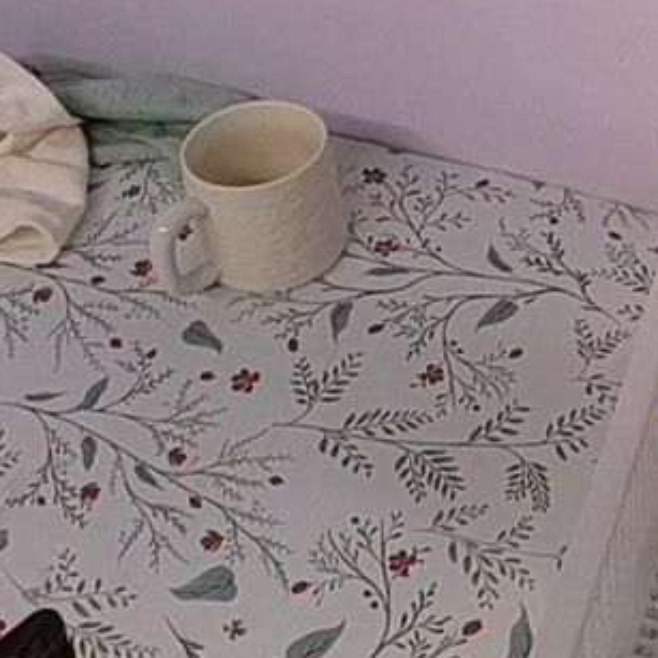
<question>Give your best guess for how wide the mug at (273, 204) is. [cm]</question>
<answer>9.4 cm</answer>
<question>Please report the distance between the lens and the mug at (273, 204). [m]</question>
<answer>0.410 m</answer>
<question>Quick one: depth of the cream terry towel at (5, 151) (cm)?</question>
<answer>53.4 cm</answer>
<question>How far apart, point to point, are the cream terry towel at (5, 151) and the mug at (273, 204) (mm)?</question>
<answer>279 mm</answer>
